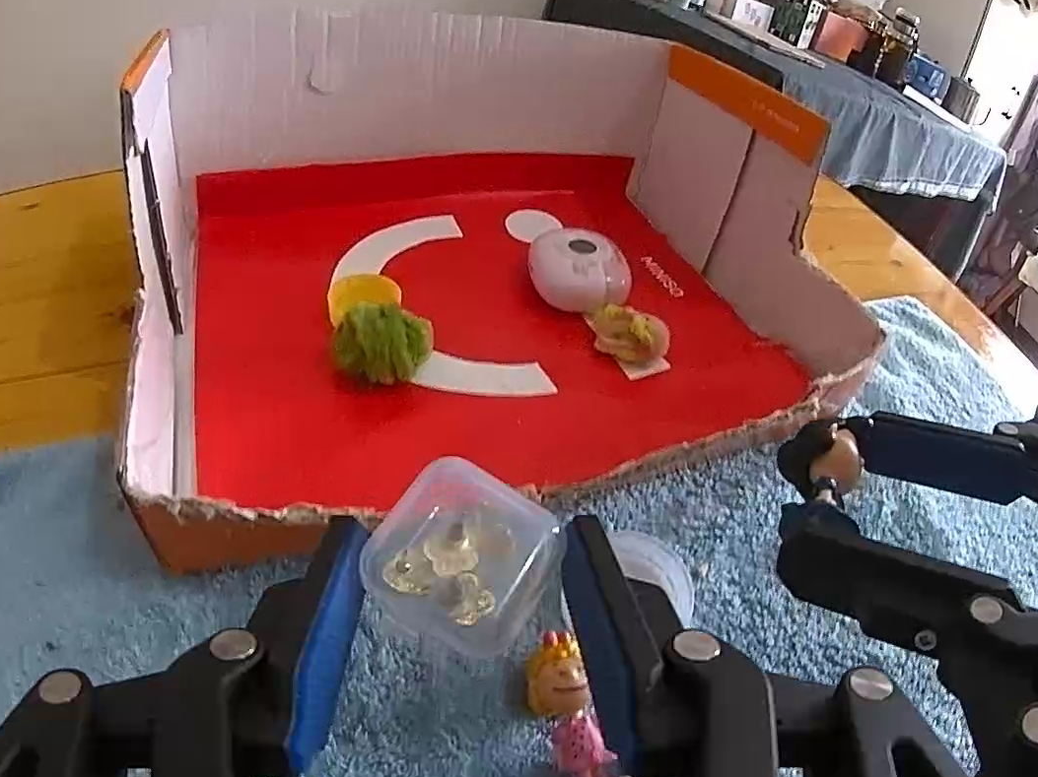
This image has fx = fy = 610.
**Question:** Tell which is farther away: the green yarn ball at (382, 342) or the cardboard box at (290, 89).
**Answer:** The cardboard box.

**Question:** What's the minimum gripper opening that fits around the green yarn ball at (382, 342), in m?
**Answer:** 0.035m.

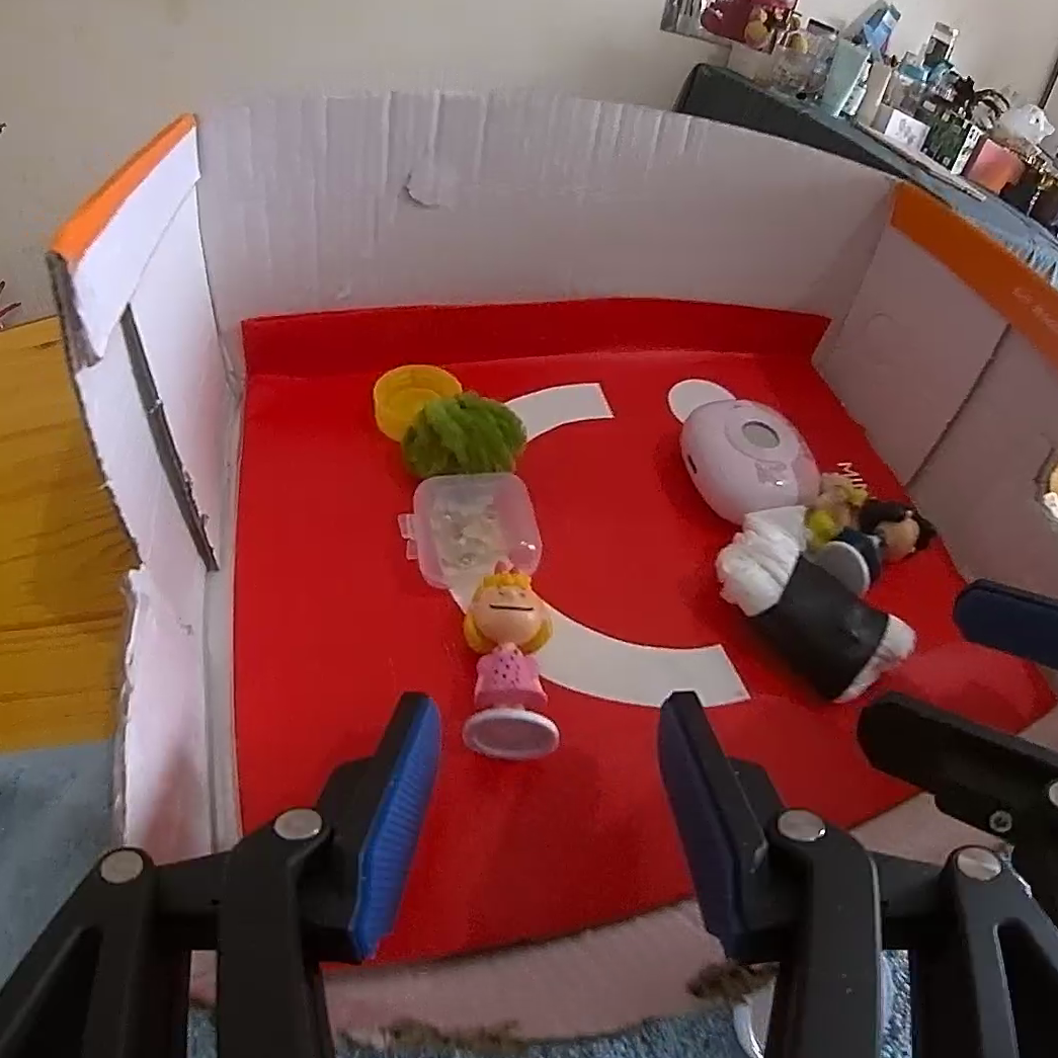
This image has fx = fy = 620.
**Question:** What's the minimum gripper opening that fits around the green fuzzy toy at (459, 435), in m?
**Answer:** 0.025m.

